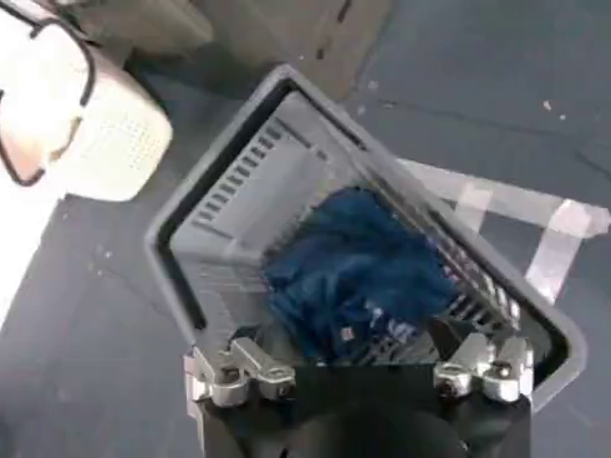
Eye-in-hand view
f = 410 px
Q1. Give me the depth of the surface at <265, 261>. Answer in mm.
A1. The depth is 645 millimeters.

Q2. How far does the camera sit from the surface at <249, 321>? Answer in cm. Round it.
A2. Maybe 53 centimeters.

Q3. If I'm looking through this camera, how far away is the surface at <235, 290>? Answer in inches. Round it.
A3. Maybe 22 inches.

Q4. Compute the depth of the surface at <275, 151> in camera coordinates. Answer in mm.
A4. Close to 531 millimeters.

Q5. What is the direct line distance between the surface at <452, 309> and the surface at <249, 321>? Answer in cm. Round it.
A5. My estimate is 26 centimeters.

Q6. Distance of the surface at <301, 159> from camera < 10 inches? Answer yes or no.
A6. no

